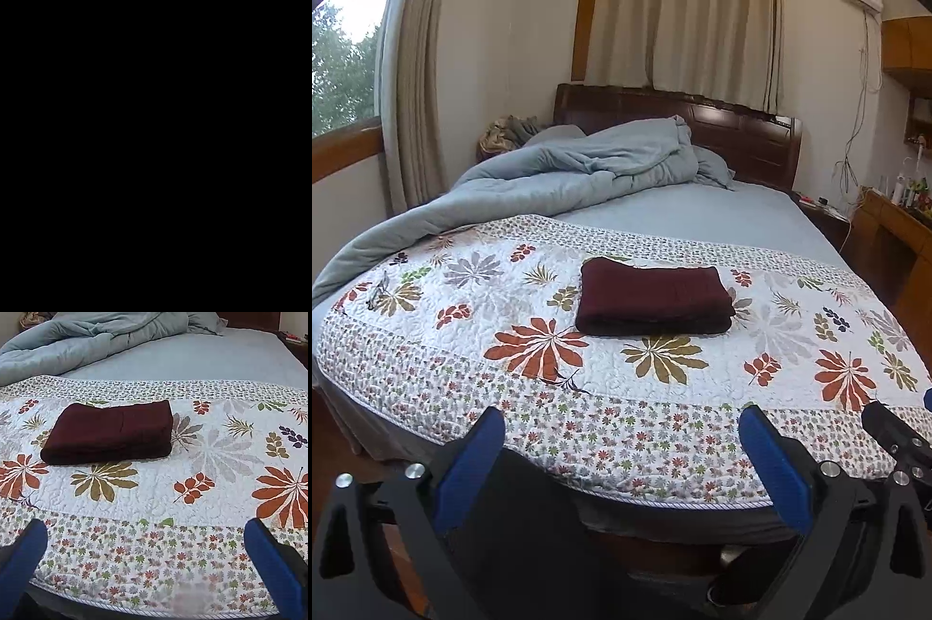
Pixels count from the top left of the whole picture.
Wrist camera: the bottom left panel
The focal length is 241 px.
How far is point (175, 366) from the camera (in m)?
1.050
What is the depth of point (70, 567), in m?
0.387
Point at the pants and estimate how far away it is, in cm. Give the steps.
Location: (111, 432)
Edge pixels: (49, 435), (172, 430)
Size in the image = √((172 - 49)² + (435 - 430)²) = 123 px
Real size ≈ 32.6 cm
Depth = focal length · real size / size in the image = 241 · 32.6 / 123 = 63.9 cm
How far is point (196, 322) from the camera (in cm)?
144.7
